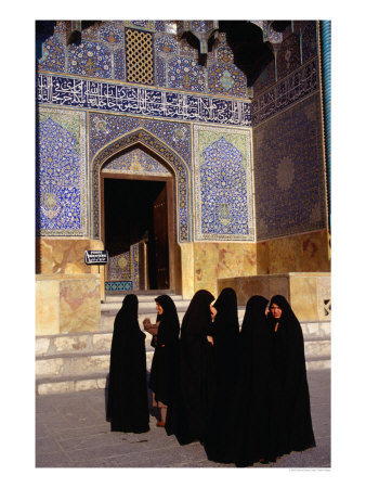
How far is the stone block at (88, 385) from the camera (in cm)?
500.4
